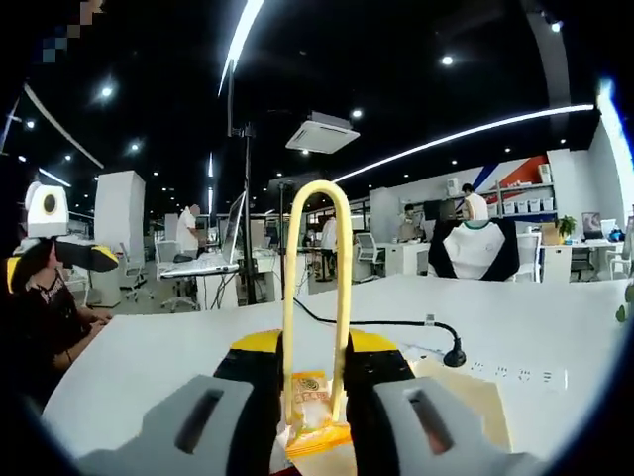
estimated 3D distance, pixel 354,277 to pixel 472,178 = 3.68 metres
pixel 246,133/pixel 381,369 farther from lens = Pixel 246,133
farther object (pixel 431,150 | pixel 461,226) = Pixel 431,150
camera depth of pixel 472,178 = 3.76 metres
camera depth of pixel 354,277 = 4.09 metres
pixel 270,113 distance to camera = 2.75 metres
